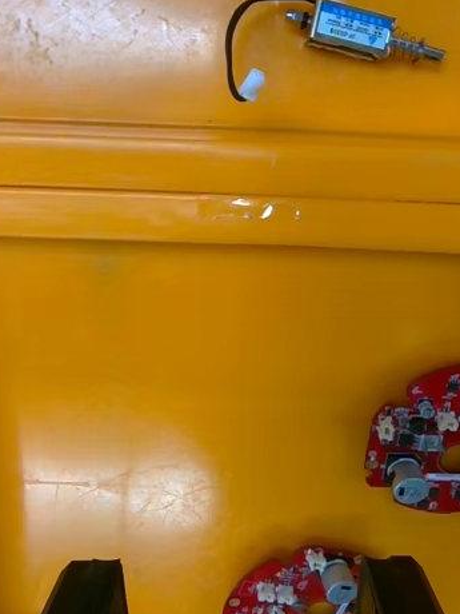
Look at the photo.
Depth estimate for the point at (127, 6), please. Answer in centimetres. Return JSON.
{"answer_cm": 20.3}
Between the point at (199, 555) and the point at (139, 377), what's the distance, in centimetres? Return JSON.
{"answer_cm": 10.9}
Please estimate how far the point at (7, 288) lies from the point at (416, 482). Answer in centimetres. Return JSON.
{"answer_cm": 20.5}
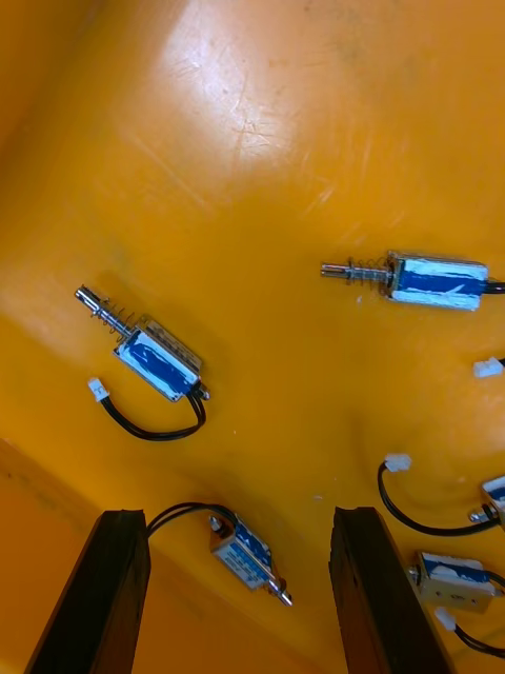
Depth estimate for the point at (26, 443), please. Answer in centimetres. Return JSON.
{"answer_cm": 17.9}
Between the point at (26, 443) and the point at (129, 458), what's the distance, in centimetres? Return JSON.
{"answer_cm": 4.6}
Please estimate how far the point at (303, 256) lies from the point at (367, 359). Answer in centimetres. Return JSON.
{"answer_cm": 4.7}
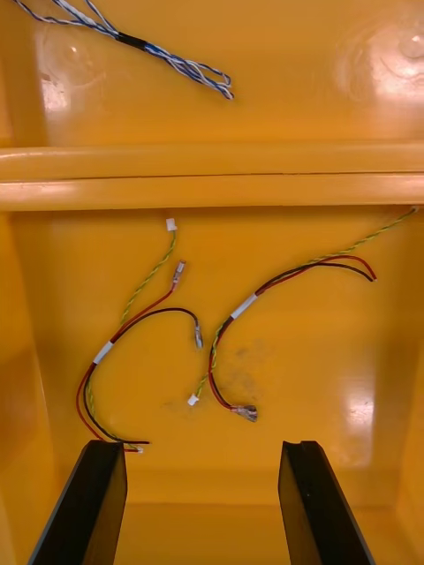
Depth estimate for the point at (364, 173), please. Answer in centimetres. Return JSON.
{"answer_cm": 16.9}
Between the point at (364, 173) and the point at (185, 187), what's the distance, in centimetres? Return JSON.
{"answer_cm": 8.8}
Please estimate how far the point at (262, 47) lies from the point at (373, 438). Answer in centimetres. Return JSON.
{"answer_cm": 30.4}
